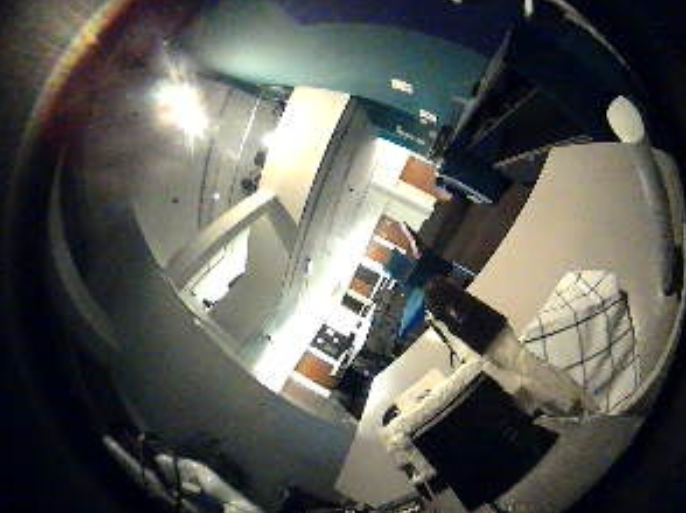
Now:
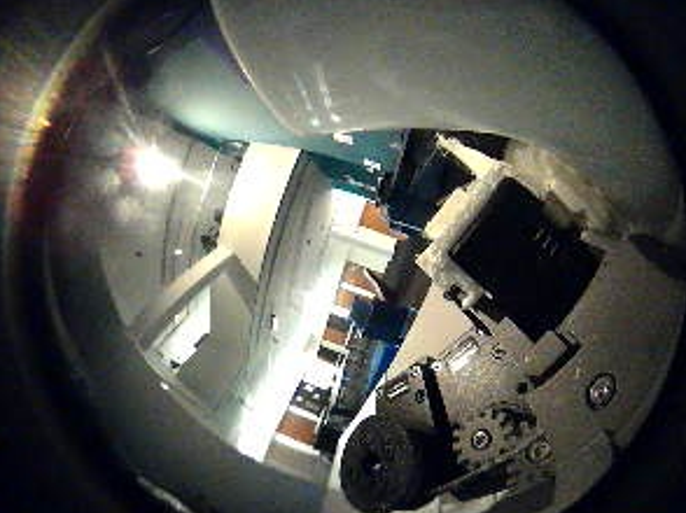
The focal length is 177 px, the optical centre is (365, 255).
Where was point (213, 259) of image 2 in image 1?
[254, 201]
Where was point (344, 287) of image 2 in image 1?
[376, 241]
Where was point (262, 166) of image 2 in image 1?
[309, 110]
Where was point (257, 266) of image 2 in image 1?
[298, 210]
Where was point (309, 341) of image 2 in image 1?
[336, 289]
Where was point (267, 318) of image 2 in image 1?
[302, 261]
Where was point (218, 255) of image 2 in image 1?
[259, 197]
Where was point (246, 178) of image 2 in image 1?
[289, 122]
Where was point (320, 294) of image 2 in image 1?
[353, 245]
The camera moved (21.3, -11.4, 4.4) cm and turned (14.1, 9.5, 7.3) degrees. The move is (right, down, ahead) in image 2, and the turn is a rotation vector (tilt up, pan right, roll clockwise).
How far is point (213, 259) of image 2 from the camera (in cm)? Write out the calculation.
Same point in image 1: (254, 201)
Lens distortion: too large to triangulate
Estimated depth ≈ 313.6 cm
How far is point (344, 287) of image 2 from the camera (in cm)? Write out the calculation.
Same point in image 1: (376, 241)
Lens distortion: small
Without the rotation = (376, 241) rotated by (-14.1, -9.5, -7.3) degrees = (347, 285)
Disparity in x = 347 - 344 = 3 px, too small to triangulate
Estimated depth ≈ 597.9 cm
